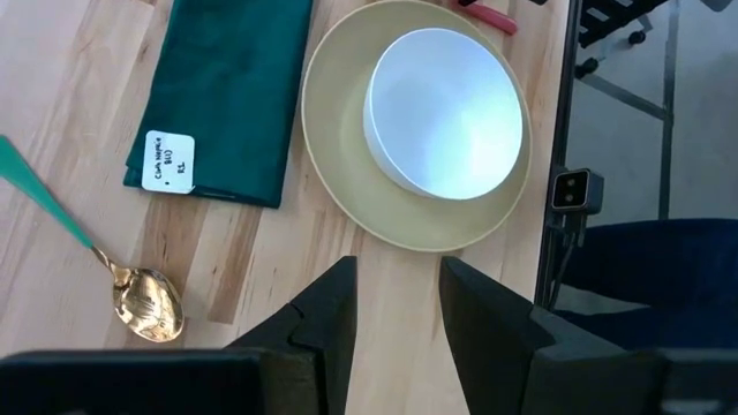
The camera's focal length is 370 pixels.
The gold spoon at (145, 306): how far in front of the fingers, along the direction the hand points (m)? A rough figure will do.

0.14 metres

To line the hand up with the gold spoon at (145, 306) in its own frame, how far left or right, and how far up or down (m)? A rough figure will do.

left by 0.18 metres; down by 0.11 metres

